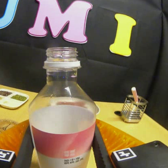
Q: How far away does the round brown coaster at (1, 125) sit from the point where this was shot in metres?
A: 0.262
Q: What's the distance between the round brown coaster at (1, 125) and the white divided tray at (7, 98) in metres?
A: 0.180
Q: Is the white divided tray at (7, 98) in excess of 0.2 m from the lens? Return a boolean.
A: True
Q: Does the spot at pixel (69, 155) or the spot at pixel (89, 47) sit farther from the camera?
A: spot at pixel (89, 47)
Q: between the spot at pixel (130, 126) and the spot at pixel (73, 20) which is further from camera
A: spot at pixel (73, 20)
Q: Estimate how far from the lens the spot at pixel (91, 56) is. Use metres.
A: 0.748
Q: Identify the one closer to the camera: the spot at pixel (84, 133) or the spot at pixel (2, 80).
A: spot at pixel (84, 133)
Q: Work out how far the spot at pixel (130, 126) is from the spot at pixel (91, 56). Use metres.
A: 0.489
